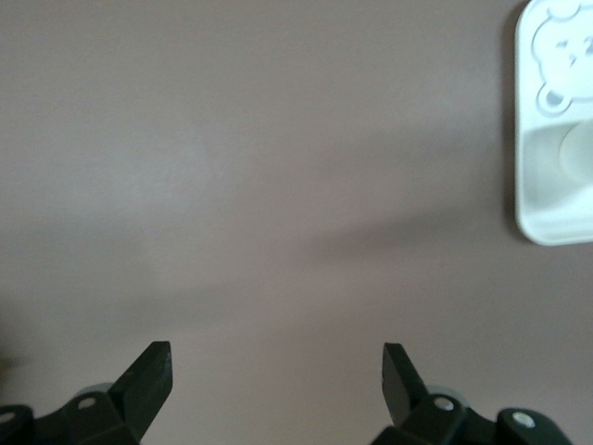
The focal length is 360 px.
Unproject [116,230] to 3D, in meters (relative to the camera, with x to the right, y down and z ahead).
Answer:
(-0.180, 0.004, 0.351)

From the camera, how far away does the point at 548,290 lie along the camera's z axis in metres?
0.355

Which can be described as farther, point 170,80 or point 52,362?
point 52,362

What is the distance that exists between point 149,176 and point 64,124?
0.299 feet

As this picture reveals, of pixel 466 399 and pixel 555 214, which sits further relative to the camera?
pixel 466 399

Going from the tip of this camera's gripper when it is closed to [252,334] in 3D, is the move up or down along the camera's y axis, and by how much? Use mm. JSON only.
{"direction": "down", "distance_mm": 48}

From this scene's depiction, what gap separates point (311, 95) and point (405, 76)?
85 mm

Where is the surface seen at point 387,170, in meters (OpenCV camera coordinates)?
(0.083, -0.053, 0.336)

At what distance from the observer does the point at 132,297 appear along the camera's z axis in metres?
0.363

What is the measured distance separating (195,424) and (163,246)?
0.657ft

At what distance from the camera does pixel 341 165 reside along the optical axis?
1.102 feet

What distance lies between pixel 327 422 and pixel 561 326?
26.1cm

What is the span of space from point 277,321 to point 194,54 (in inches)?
10.42

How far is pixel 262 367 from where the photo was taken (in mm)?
375

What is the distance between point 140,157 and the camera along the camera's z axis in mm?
337

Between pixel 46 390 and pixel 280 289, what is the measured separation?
0.279 m

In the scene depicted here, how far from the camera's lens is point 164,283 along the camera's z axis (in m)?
0.360

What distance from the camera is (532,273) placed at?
0.352 meters

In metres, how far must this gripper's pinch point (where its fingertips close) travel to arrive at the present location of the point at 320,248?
0.193

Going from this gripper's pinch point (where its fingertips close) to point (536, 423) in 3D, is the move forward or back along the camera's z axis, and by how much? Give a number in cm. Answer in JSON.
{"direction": "back", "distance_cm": 6.9}

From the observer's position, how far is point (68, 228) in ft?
1.152

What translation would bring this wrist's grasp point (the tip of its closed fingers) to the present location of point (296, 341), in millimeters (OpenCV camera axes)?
(8, 56, 204)

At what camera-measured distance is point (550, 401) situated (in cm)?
37.7

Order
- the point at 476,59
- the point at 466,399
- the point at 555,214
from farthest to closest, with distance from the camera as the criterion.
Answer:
1. the point at 466,399
2. the point at 555,214
3. the point at 476,59

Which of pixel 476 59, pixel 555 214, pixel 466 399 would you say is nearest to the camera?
pixel 476 59

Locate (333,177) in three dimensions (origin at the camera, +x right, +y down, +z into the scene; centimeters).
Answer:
(3.2, -4.6, 33.8)

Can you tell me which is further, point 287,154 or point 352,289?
point 352,289
